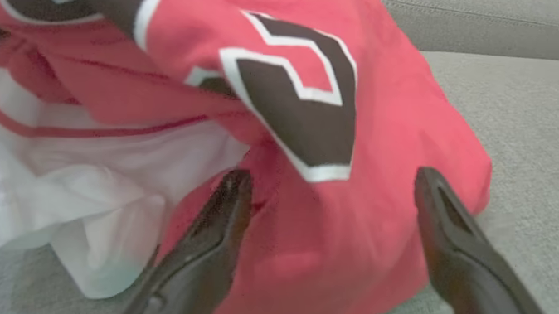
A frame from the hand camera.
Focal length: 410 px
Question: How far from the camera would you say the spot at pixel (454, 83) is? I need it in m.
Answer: 0.325 m.

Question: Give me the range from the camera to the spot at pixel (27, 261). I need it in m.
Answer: Maybe 0.192 m.

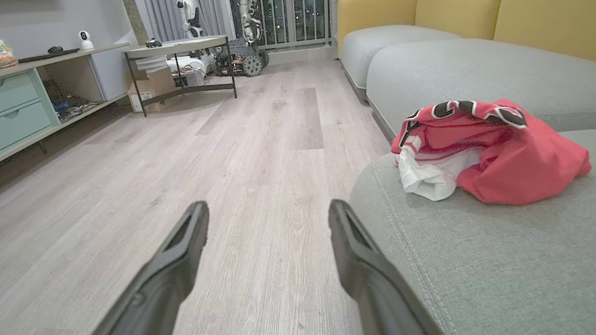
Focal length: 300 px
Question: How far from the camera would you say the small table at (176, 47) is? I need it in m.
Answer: 2.097 m.

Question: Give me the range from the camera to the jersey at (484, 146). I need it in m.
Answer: Maybe 0.387 m.

